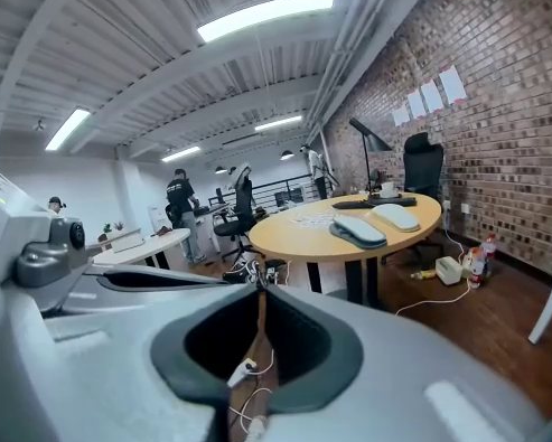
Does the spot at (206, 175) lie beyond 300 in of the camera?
Nope.

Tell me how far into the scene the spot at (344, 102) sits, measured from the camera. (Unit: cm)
300.4 cm.

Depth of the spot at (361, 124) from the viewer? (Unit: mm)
882 mm.

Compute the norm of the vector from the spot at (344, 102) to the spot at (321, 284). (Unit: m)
3.602 m.

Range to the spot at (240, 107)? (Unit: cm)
298.4 cm.

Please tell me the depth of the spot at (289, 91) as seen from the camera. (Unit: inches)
112.4 in.

